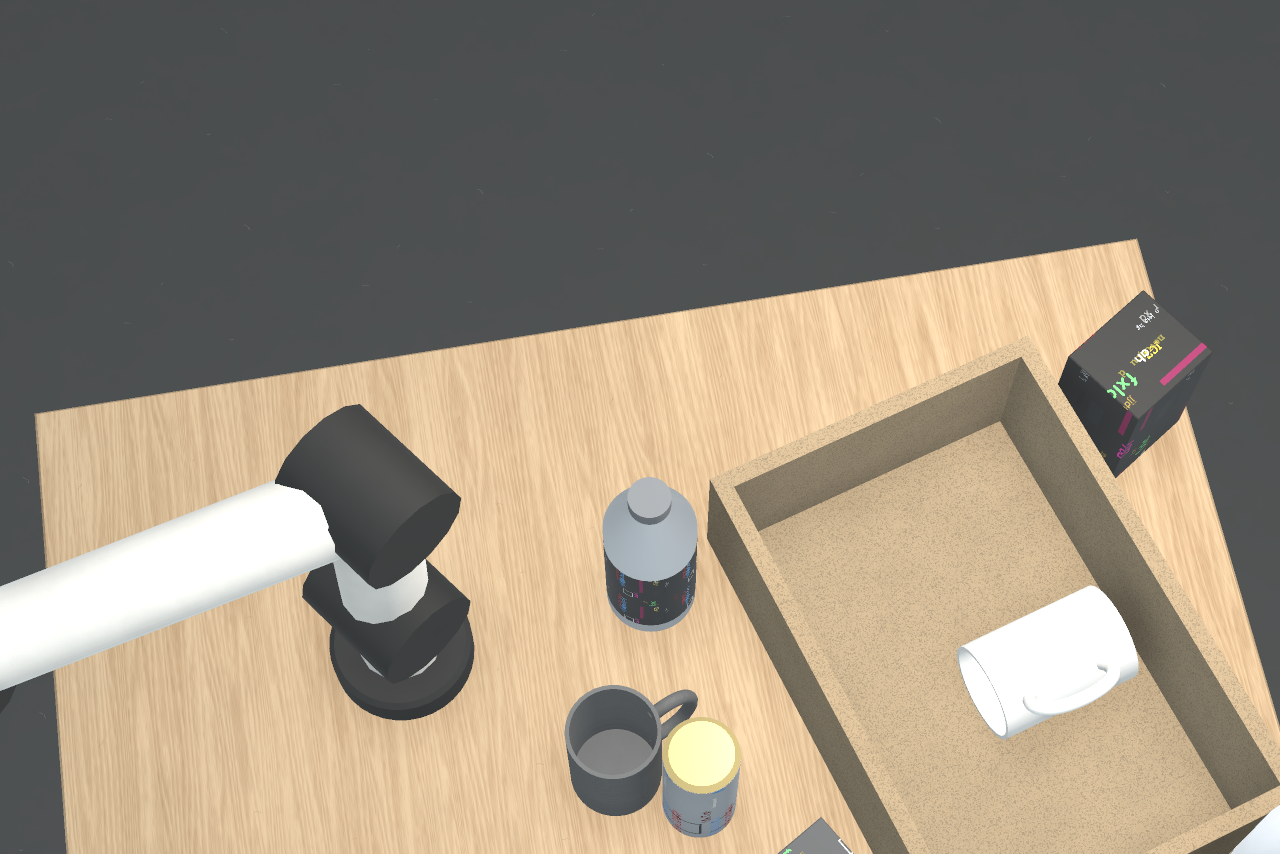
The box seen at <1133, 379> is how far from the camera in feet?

5.5 ft

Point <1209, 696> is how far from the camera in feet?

5.3 ft

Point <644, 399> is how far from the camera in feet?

5.9 ft

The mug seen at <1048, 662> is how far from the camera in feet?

5.3 ft

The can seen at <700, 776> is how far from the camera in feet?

5.1 ft

